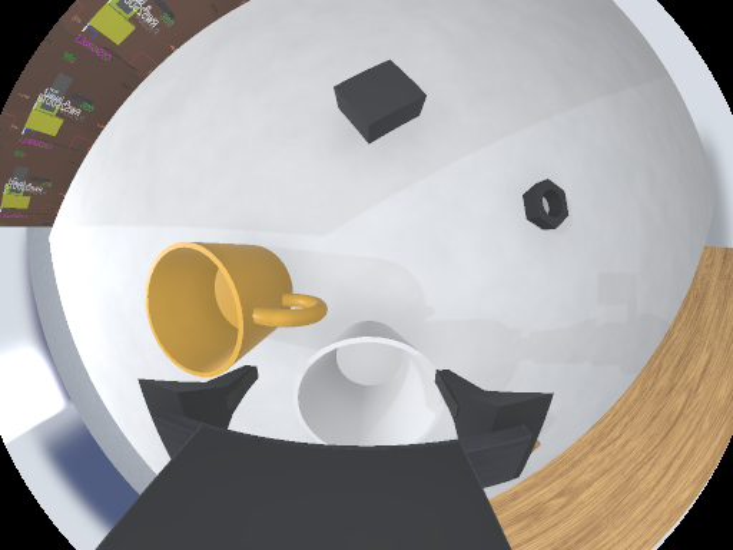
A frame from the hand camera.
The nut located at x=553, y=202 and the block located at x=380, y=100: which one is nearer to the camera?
the block
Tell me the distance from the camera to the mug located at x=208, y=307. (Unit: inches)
7.1 in
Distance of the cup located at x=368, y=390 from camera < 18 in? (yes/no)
yes
